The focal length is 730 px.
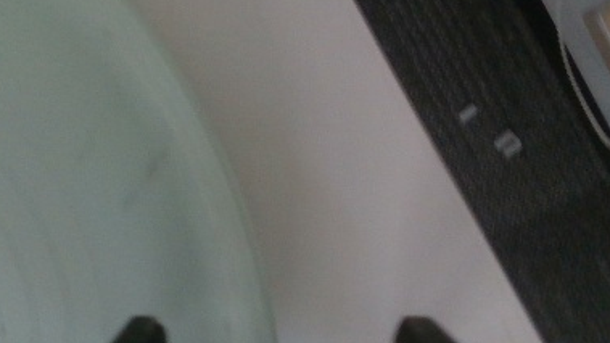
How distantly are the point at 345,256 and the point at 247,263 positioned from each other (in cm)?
1.9

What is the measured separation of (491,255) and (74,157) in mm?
83

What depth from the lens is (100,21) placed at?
13.6 centimetres

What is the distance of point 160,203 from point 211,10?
3.8 centimetres

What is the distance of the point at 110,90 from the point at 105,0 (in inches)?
0.67

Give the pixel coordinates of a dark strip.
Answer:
(483, 128)

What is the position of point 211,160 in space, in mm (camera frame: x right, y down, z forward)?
(-18, -2, 139)

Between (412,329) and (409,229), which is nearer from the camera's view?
(412,329)

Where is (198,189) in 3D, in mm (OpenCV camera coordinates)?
(-21, 3, 140)

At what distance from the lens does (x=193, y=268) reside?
0.466 feet

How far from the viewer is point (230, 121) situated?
13.8 cm

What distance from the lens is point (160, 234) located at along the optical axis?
14.2 cm

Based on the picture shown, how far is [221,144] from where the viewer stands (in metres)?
0.139

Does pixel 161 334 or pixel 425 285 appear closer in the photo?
pixel 161 334

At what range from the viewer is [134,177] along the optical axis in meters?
0.140

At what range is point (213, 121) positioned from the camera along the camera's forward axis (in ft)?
0.455

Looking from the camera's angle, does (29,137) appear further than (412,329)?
Yes

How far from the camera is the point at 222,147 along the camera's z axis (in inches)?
5.48
